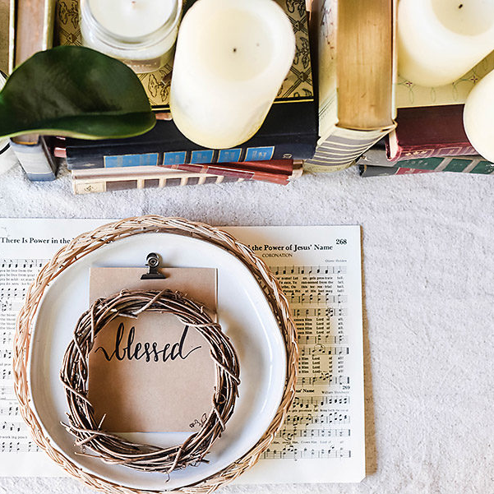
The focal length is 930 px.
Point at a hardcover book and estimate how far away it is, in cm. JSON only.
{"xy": [147, 181], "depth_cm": 98.4}
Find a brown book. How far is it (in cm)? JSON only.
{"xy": [250, 169], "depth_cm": 94.1}
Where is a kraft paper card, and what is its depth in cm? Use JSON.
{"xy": [152, 357], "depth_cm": 97.7}
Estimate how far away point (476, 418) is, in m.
1.028
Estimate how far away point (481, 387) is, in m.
1.031
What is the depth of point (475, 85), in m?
0.892
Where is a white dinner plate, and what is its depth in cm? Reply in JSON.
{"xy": [233, 319], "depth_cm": 98.6}
